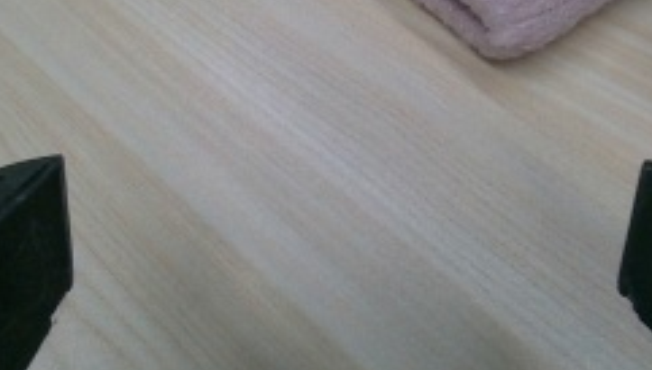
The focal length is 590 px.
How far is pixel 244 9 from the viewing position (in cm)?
17.0

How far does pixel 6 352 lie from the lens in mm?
71

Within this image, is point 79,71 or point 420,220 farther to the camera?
point 79,71

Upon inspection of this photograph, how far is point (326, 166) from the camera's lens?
147 millimetres

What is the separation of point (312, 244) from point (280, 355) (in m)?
0.025

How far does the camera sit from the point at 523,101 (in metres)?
0.154

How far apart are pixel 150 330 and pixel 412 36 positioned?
0.103 meters

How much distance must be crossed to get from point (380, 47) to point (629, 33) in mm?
68

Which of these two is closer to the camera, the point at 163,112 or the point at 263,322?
the point at 263,322

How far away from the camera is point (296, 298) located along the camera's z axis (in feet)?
0.434

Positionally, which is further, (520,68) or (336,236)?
(520,68)

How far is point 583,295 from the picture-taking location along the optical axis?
0.132 m

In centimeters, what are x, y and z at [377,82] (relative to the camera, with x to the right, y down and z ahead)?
(1.4, -2.8, 15.8)

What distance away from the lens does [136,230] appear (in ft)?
0.457

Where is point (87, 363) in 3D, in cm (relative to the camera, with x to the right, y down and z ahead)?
(-5.1, 3.8, 12.6)

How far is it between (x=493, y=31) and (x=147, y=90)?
3.68 inches

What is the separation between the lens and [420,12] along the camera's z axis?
16.9 cm

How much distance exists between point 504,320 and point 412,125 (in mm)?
51

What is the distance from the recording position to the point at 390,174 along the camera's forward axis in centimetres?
14.6

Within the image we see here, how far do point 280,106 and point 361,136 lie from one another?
2.3 centimetres

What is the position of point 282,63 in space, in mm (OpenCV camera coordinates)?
(-12, -34, 161)
